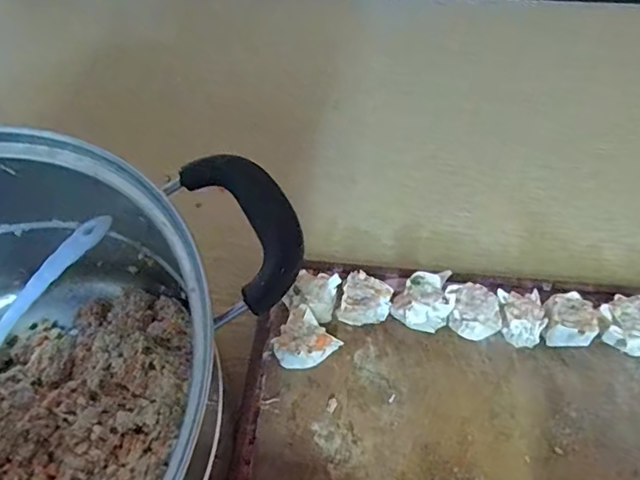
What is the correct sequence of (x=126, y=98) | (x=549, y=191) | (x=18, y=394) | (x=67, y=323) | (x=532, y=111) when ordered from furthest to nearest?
(x=126, y=98)
(x=532, y=111)
(x=549, y=191)
(x=67, y=323)
(x=18, y=394)

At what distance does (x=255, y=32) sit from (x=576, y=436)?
525mm

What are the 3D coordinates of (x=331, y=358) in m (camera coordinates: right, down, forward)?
(0.007, 0.078, 0.331)

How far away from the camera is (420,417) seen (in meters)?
0.31

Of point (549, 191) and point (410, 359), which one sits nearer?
point (410, 359)

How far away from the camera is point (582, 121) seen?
1.574ft

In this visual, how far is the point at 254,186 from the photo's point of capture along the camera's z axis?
24.9 centimetres

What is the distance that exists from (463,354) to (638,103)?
0.33 meters

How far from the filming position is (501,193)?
0.43 metres

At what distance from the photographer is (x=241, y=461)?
11.64 inches

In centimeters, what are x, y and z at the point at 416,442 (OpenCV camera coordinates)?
(5.8, 12.2, 30.2)

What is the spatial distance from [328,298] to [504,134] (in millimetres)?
258

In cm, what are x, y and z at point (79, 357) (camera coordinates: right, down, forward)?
(-14.7, 7.2, 30.8)

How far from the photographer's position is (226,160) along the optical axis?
25.8 cm

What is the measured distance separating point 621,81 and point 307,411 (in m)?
0.44

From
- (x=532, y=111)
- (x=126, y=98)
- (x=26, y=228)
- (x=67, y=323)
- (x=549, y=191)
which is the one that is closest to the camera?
(x=26, y=228)

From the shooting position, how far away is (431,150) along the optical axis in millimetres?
464

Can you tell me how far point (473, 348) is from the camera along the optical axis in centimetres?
33.5

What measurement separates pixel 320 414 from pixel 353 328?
0.06m

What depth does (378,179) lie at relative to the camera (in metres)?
0.45

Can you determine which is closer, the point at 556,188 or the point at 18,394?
the point at 18,394

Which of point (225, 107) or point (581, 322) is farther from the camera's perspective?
point (225, 107)

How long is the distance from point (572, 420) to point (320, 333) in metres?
0.16
